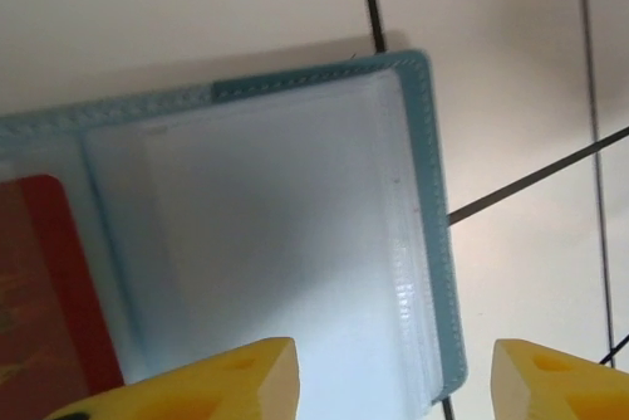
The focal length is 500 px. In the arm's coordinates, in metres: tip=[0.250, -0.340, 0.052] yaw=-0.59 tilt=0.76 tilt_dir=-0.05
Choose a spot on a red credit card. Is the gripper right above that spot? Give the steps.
Red credit card: pixel (52, 350)
Spot straight below the gripper: (310, 313)
Error right in the picture ≈ -0.052 m
Error up in the picture ≈ 0.005 m (measured in the arm's xy plane; from this camera angle, the point appears below the landing spot)
Picture right, in the arm's axes = (cos(yaw), sin(yaw)) = (cos(-0.59), sin(-0.59)) = (0.831, -0.556)
Picture up, in the arm's axes = (-sin(yaw), cos(yaw)) = (0.556, 0.831)
Move = error right × picture right + error up × picture up = -0.052 × (0.831, -0.556) + 0.005 × (0.556, 0.831) = (-0.040, 0.033) m
Goal = tip + move = (0.250, -0.340) + (-0.040, 0.033) = (0.210, -0.307) m
Distance to move = √((-0.040)² + 0.033²) = 0.052 m
Lined up (within 0.02 m)? 0.052 ≥ 0.02, so no
